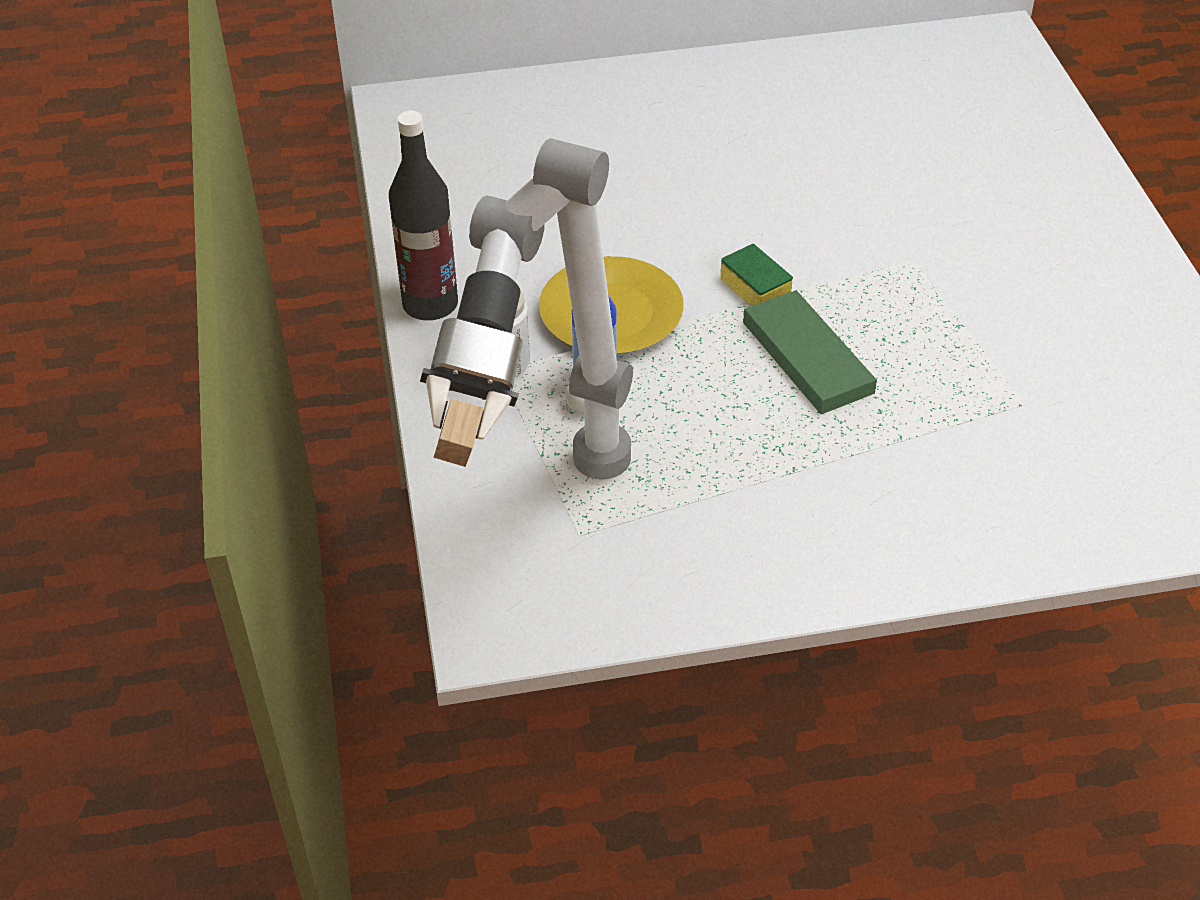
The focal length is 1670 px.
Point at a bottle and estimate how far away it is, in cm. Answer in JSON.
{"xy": [422, 228], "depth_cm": 212.2}
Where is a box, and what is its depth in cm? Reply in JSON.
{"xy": [809, 352], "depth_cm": 214.9}
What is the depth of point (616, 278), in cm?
228.0
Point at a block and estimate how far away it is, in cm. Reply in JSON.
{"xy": [458, 432], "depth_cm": 154.9}
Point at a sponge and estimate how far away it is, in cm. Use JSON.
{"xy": [754, 275], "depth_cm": 223.5}
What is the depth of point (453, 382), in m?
1.587
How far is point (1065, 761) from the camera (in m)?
2.856
